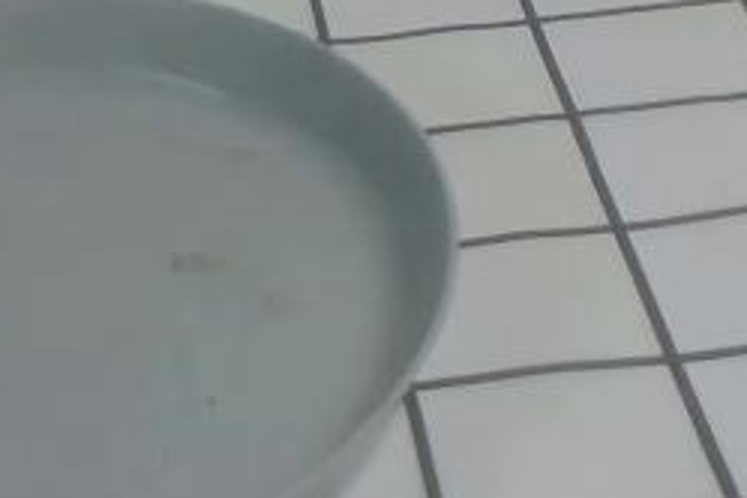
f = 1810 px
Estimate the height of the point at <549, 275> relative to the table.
around 0.0 centimeters
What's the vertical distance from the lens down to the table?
around 23.4 centimeters
